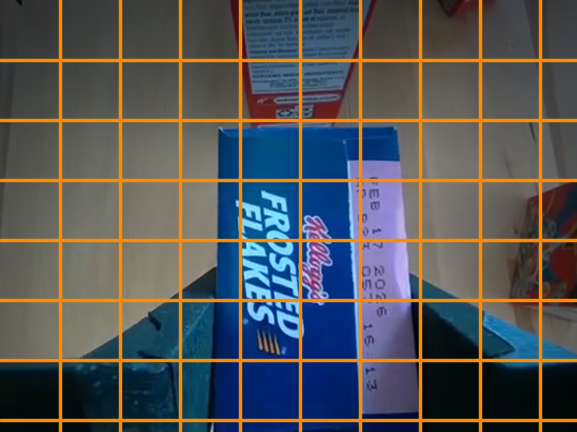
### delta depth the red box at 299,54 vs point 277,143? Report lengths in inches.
Around 1.9 inches deeper.

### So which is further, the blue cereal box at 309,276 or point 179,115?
Probably point 179,115.

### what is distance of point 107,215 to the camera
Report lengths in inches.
Somewhere near 8.3 inches.

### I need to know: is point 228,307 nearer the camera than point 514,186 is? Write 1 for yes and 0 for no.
1

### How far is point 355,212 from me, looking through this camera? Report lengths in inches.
3.4 inches.

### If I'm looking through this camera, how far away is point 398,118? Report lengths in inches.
Roughly 10.8 inches.

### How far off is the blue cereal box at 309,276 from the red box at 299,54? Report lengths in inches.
Straight line: 3.4 inches.

